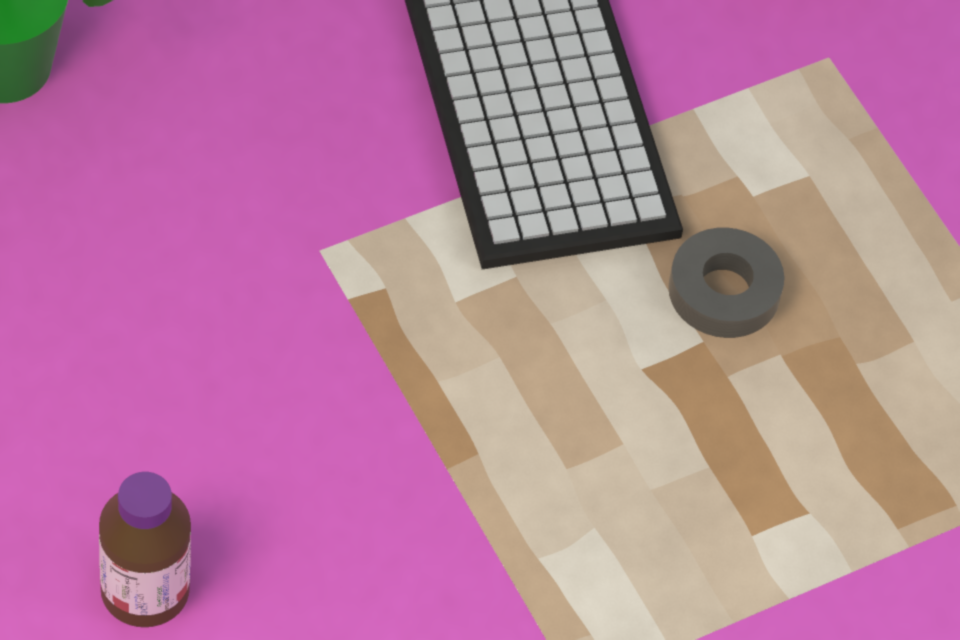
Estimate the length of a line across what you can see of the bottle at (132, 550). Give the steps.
Physical span ≈ 5.2 cm
Edge pixels: (99, 550), (190, 550)
Span in pixels = 190 - 99 = 91 px
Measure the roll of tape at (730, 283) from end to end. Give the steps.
Physical span ≈ 7.0 cm
Edge pixels: (671, 268), (780, 296)
Span in pixels = sqrt((780 - 671)^2 + (296 - 268)^2) = 113 px
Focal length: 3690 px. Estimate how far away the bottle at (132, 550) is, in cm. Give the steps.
Depth = focal length * physical span / span in pixels = 3690 * 5.2 / 91 = 210.9 cm
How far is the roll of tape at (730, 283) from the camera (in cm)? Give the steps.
Depth = focal length * physical span / span in pixels = 3690 * 7.0 / 113 = 228.6 cm
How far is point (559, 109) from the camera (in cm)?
236.6
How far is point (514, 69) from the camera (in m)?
2.38
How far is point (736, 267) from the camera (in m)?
2.32
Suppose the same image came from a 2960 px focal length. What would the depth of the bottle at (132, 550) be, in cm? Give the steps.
Depth = focal length * physical span / span in pixels = 2960 * 5.2 / 91 = 169.1 cm
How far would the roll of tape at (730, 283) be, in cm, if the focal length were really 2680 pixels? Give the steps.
Depth = focal length * physical span / span in pixels = 2680 * 7.0 / 113 = 166.0 cm
